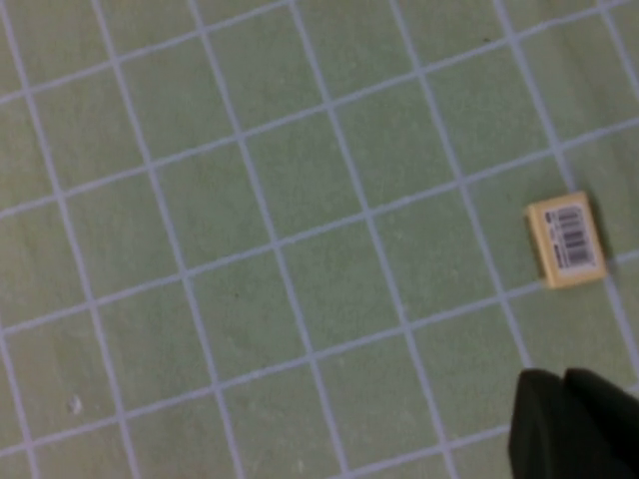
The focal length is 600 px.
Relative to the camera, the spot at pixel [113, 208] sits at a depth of 265 mm.
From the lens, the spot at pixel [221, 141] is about 264 mm away.
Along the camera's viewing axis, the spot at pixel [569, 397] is 101 mm out.
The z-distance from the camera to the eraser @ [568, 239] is 248 mm.
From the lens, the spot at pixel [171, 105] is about 267 mm away.
